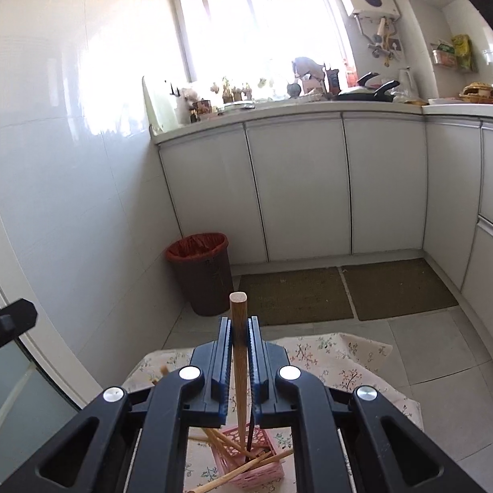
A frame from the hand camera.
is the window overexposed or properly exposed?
overexposed, blown out to white
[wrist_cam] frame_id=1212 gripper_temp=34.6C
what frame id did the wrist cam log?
1212
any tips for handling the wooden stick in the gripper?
Keep a steady, moderate grip and lift it straight up so it doesn't drag on the basket or the other sticks.
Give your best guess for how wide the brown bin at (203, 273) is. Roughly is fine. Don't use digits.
two hundred thirty-two millimetres
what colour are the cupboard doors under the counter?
white / off-white
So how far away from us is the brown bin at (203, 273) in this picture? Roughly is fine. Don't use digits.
nine hundred thirty-seven millimetres
